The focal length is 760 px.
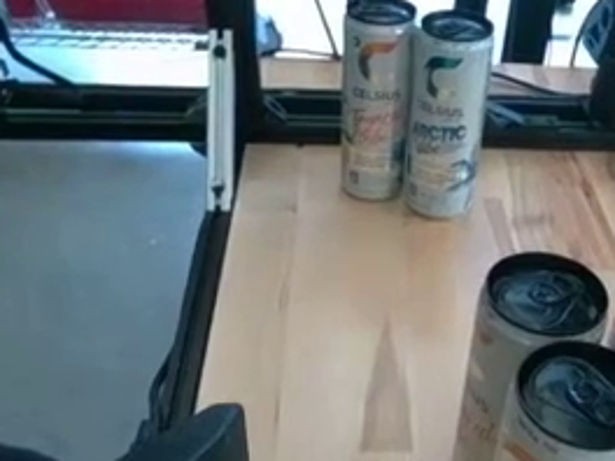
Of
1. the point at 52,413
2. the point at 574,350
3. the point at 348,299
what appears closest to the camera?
the point at 574,350

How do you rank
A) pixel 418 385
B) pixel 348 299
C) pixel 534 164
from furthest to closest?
pixel 534 164 > pixel 348 299 > pixel 418 385

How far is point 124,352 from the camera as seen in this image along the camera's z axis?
5.463 ft

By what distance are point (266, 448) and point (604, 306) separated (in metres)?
0.22

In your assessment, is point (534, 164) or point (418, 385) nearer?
point (418, 385)

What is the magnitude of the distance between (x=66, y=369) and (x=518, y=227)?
1.26m

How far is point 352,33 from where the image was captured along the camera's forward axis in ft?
1.88

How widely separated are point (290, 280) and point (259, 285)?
0.02 meters

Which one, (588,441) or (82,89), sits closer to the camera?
(588,441)

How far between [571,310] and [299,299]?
268 millimetres

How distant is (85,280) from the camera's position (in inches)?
73.40

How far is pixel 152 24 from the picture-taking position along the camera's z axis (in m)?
2.42

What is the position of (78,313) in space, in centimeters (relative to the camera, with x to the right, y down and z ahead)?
(-51.2, 19.2, 177.4)

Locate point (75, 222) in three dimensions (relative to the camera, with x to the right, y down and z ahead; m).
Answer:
(-0.592, -0.014, 2.058)

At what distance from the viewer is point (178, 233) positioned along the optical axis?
6.552 ft

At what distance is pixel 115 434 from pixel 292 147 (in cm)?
97.4

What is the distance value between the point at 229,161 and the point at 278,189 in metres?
0.05

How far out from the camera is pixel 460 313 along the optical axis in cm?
53.6

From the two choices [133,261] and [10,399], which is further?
[133,261]

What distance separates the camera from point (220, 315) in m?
0.54

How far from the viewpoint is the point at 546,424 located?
0.26 metres

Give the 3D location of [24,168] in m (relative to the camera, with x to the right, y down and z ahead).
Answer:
(-0.790, -0.166, 2.274)

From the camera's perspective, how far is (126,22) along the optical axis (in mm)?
2423
